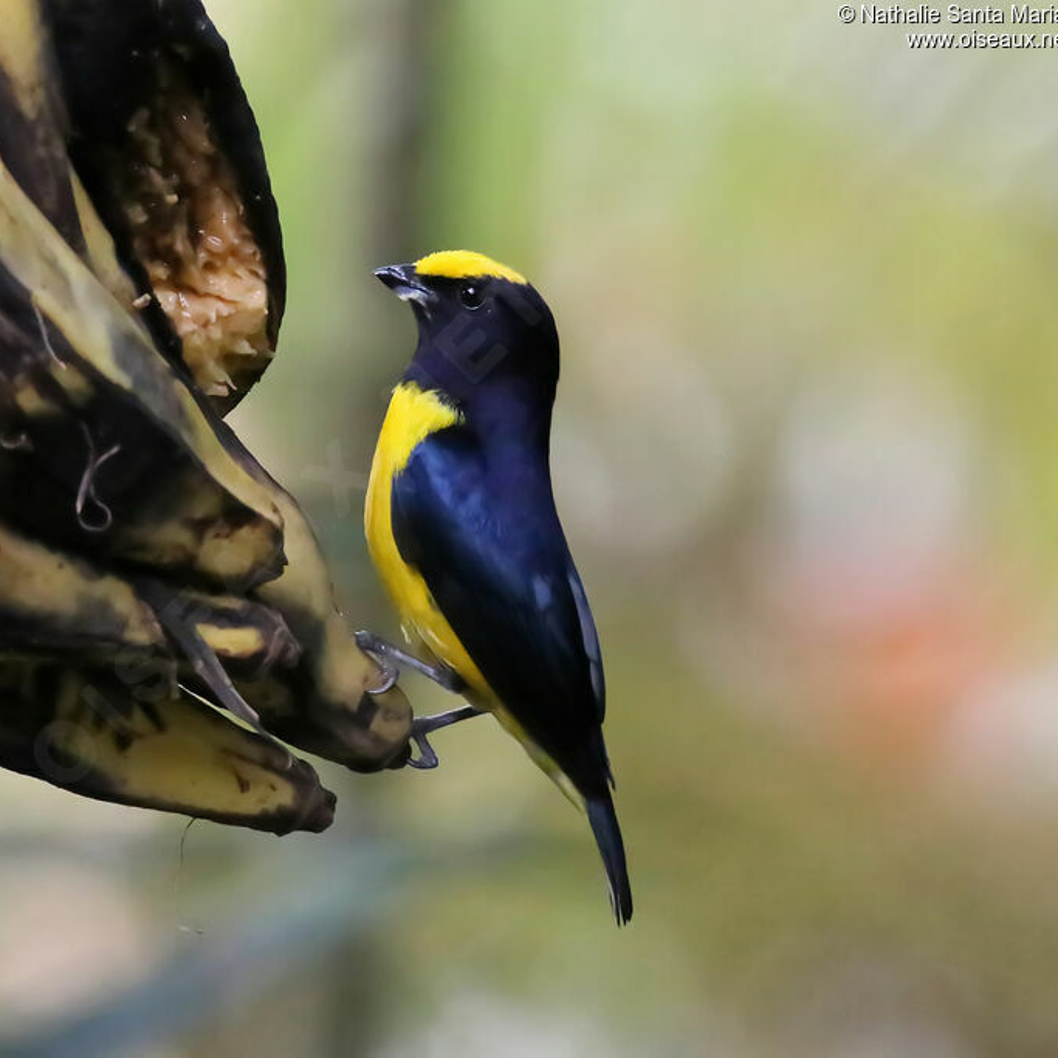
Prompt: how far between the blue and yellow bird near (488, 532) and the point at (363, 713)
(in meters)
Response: 0.094 meters or so.

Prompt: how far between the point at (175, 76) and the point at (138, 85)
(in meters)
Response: 0.004 meters or so.

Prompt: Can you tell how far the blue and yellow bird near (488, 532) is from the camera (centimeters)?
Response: Maybe 30.3 centimeters.

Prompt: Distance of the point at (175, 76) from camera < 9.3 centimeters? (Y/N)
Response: N

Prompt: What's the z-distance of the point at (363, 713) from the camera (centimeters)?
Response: It's 21.3 centimeters away.

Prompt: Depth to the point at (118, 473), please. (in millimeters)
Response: Its depth is about 178 millimeters.

